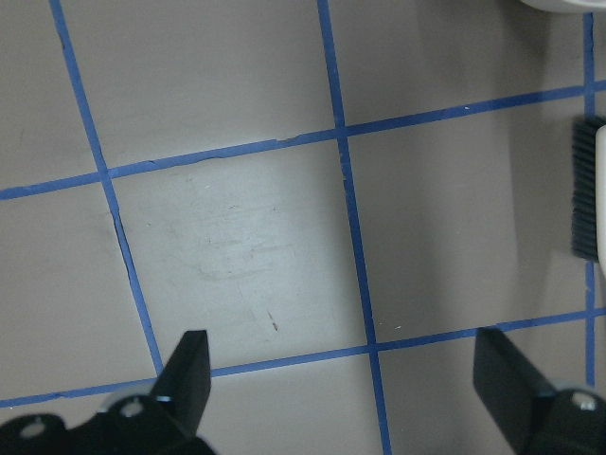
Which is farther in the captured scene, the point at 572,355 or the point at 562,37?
the point at 572,355

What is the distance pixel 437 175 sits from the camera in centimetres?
44.6

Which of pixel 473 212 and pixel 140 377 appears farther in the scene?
pixel 140 377

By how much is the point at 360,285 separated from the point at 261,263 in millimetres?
108

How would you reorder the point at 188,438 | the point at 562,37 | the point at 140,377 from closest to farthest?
the point at 188,438, the point at 562,37, the point at 140,377

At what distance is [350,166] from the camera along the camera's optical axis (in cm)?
44.4

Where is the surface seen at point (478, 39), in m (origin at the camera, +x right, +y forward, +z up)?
(0.157, 0.414, 0.175)

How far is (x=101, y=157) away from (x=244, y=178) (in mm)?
143

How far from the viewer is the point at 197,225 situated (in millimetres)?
458

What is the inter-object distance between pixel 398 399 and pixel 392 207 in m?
0.228

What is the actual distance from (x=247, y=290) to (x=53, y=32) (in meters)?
0.310

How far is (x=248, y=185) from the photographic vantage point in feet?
1.470

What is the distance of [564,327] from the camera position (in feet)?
1.604

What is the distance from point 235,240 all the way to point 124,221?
11.5cm

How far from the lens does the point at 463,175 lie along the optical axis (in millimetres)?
446

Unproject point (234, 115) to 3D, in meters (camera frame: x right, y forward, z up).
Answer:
(-0.074, 0.431, 0.108)

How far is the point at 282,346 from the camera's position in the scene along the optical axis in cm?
49.4

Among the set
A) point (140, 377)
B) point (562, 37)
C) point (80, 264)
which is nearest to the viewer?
point (562, 37)

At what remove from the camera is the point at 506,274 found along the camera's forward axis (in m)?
0.473

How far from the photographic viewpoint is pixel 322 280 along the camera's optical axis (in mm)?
475

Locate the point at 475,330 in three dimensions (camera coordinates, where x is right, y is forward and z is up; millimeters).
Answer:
(182, 488, -115)

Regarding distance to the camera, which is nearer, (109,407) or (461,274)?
(109,407)

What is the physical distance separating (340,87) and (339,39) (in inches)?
1.70
